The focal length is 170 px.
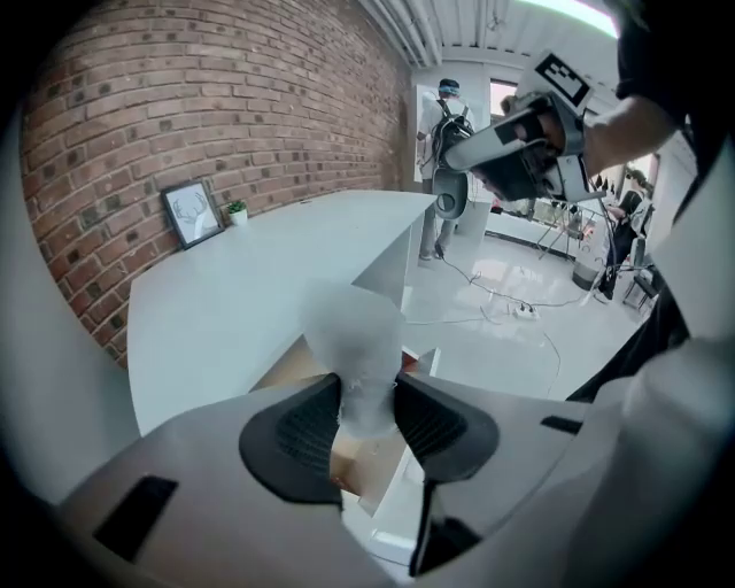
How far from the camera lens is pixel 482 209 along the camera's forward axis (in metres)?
2.059

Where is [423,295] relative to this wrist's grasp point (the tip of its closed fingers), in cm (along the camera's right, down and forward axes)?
(43.1, -2.3, 122.9)

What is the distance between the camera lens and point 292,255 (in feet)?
0.914

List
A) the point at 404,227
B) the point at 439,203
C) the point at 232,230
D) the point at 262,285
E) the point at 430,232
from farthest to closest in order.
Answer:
the point at 430,232
the point at 439,203
the point at 232,230
the point at 404,227
the point at 262,285

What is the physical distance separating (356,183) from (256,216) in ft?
2.967

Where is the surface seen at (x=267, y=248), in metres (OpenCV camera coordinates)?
(-0.202, -0.087, 0.313)

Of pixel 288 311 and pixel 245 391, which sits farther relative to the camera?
pixel 288 311

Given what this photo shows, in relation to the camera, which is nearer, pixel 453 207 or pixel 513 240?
pixel 453 207

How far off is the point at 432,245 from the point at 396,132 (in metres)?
1.436

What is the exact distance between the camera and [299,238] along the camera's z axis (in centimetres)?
34.5

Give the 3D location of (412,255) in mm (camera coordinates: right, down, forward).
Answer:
(300, -244, 1123)

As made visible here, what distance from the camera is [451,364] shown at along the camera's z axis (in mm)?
875

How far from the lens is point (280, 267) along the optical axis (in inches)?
9.78

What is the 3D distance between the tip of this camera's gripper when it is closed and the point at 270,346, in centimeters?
9.6

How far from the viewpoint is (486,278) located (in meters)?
1.511

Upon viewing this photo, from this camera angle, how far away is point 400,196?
79.0cm

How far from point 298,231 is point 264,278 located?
207 mm

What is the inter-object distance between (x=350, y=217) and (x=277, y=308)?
1.223ft

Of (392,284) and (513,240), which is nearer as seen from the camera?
(392,284)

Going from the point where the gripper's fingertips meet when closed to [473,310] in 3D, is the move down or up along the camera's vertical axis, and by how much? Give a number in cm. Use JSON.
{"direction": "down", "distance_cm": 8.8}

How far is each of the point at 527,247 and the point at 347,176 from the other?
2.932 meters

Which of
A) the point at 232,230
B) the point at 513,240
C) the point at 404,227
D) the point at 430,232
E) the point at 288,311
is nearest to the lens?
the point at 288,311

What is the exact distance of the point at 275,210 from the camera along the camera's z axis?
650 mm

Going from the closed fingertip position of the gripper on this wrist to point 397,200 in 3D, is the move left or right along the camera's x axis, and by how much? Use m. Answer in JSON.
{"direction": "right", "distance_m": 0.123}

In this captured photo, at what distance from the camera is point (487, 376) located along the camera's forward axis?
790 millimetres

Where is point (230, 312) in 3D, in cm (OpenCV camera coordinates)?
(-15.8, 2.4, 16.8)

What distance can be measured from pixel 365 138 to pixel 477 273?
1.607 m
